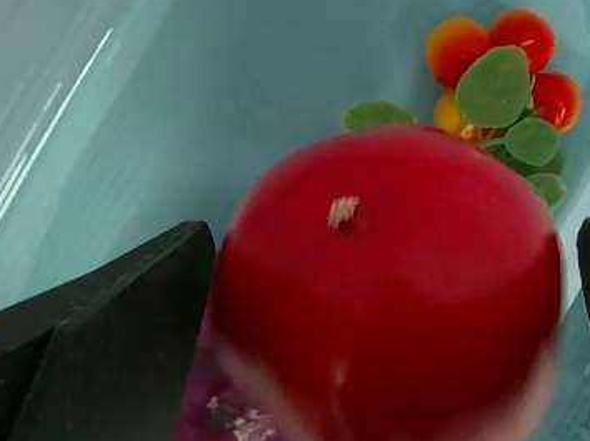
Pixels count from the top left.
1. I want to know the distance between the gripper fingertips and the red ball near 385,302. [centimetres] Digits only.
3.2
